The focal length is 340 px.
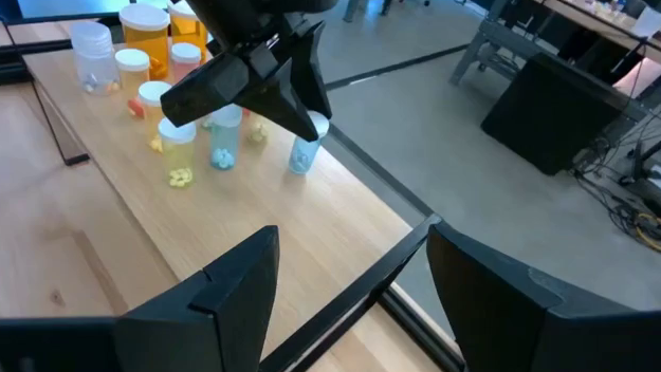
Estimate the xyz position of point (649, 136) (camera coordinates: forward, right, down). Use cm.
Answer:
(258.1, 241.3, -37.1)

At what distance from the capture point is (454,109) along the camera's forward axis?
255.8cm

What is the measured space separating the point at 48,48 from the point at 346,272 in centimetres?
61.9

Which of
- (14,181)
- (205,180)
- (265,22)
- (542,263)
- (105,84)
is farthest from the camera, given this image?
(542,263)

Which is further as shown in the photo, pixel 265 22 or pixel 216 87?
pixel 265 22

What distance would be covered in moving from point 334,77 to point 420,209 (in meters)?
1.168

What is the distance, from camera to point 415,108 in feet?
7.936

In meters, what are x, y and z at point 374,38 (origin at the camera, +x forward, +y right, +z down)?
(3.043, 0.394, -1.309)

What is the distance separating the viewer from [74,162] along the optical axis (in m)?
0.446

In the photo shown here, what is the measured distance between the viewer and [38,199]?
1.323 feet

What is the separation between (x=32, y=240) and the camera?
14.60 inches

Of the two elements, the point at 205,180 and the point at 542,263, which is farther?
the point at 542,263

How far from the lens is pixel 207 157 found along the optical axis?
32.5 cm

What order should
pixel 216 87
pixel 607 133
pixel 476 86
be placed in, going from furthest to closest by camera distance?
pixel 476 86 → pixel 607 133 → pixel 216 87

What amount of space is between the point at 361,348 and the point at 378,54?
2771 millimetres

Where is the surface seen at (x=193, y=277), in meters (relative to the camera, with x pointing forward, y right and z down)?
(0.072, -0.029, 0.019)

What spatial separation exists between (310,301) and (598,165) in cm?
289.1

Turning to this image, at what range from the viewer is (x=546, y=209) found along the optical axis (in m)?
2.048

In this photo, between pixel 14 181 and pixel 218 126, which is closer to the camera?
pixel 218 126

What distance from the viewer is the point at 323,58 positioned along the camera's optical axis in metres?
2.551

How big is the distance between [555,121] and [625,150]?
1019mm

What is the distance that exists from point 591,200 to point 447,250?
2.724 metres

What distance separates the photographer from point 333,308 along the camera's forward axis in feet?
0.739
